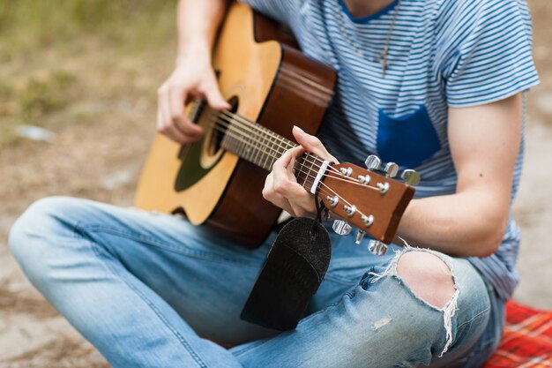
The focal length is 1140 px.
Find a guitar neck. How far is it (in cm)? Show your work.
Location: (265, 148)
Opposite edges: (226, 128), (316, 173)
Span in pixels = sqrt((316 - 226)^2 + (173 - 128)^2) = 101 px
True span: about 22.0 cm
Depth = focal length * true span / span in pixels = 1140 * 22.0 / 101 = 248.3 cm
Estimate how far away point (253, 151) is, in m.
2.52
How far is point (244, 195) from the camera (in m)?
2.58
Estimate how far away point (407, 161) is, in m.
2.54
